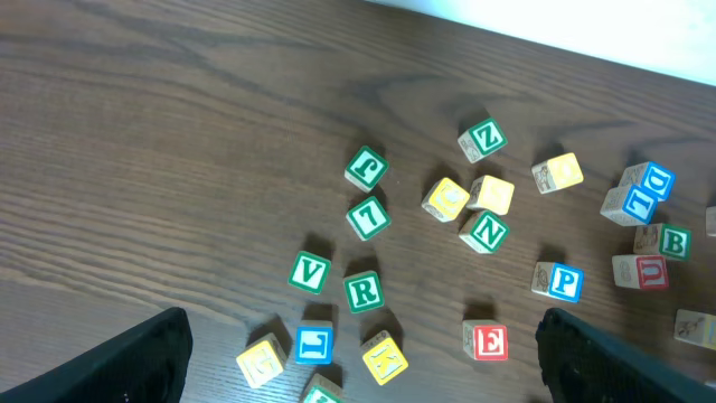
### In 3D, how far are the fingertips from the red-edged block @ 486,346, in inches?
roughly 10.6 inches

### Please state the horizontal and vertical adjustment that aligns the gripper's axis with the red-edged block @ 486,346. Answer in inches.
4.4 inches right; 7.2 inches down

